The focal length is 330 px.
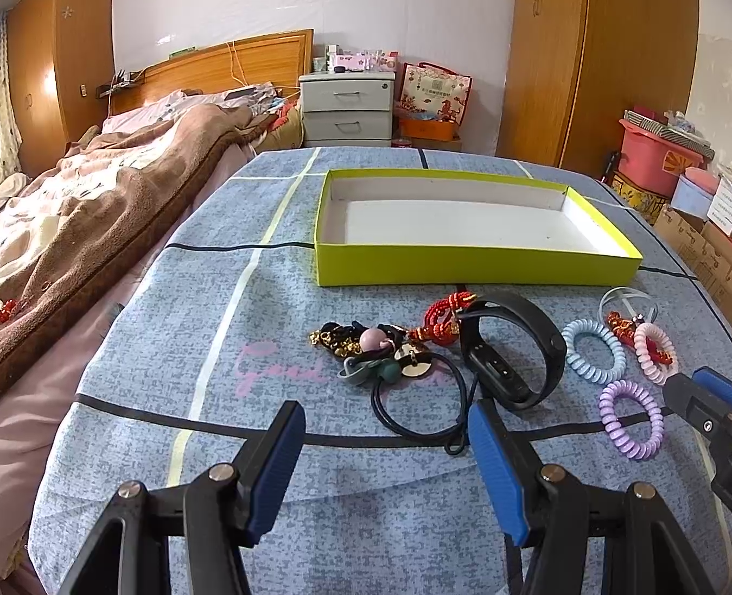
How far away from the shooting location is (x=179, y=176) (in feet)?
2.06

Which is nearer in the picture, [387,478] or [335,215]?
[387,478]

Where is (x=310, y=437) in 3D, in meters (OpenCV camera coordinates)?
(-0.027, 0.065, 0.146)

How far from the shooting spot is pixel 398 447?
141mm

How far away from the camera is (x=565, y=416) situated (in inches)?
5.82

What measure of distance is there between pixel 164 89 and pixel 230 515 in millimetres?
2270

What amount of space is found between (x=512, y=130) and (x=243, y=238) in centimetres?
160.1

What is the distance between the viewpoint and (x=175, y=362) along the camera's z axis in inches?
6.92

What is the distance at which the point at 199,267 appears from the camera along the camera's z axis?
23.9 centimetres

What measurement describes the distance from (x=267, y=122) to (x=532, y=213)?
3.737 ft

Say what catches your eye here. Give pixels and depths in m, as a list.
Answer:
- wristband (509,351): 0.184 m

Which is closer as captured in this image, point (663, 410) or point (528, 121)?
point (663, 410)

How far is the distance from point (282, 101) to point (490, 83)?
110.6cm

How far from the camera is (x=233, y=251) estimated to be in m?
0.27

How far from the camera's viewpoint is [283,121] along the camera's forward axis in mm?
1210

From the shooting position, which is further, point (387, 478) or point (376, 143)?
point (376, 143)

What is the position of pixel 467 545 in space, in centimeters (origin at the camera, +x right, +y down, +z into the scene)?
(4.0, 10.1, 10.4)

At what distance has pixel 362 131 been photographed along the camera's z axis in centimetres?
132.3
